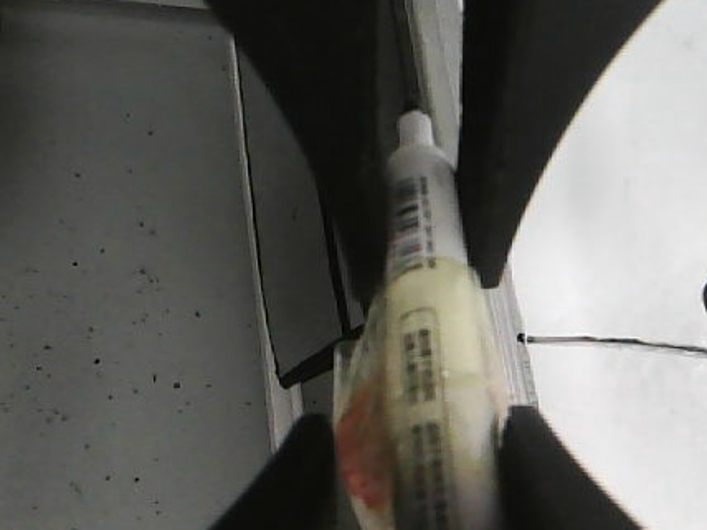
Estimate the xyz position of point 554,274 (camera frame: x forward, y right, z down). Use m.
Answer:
(0.288, 0.073, 0.004)

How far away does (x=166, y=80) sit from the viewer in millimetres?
1188

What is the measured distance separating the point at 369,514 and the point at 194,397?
994 mm

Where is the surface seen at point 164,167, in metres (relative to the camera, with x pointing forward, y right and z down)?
(1.152, -0.262, -0.136)

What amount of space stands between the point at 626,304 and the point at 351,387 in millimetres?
177

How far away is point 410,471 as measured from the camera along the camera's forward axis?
3.91 inches

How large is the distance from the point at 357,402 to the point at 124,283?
1.02m

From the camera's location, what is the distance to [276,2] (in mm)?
98

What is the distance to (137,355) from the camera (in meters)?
1.07

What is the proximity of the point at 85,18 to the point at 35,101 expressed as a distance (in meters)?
0.14

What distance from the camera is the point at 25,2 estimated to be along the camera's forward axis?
114.0 centimetres

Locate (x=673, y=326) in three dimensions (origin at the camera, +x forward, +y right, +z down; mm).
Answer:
(265, 107, 21)

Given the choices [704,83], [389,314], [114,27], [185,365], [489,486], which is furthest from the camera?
[114,27]

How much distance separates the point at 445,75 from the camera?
320mm

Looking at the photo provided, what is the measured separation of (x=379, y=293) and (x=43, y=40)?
114.3 centimetres

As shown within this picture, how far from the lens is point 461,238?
0.14 metres

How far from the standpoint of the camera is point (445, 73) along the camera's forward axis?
320mm

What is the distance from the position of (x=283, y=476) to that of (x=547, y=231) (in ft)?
0.71

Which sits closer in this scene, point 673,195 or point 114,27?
point 673,195

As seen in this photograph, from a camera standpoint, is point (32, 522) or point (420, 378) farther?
point (32, 522)

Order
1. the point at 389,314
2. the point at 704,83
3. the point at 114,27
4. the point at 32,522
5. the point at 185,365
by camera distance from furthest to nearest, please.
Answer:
the point at 114,27 > the point at 185,365 > the point at 32,522 > the point at 704,83 > the point at 389,314

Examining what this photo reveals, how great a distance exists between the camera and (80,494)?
3.283ft
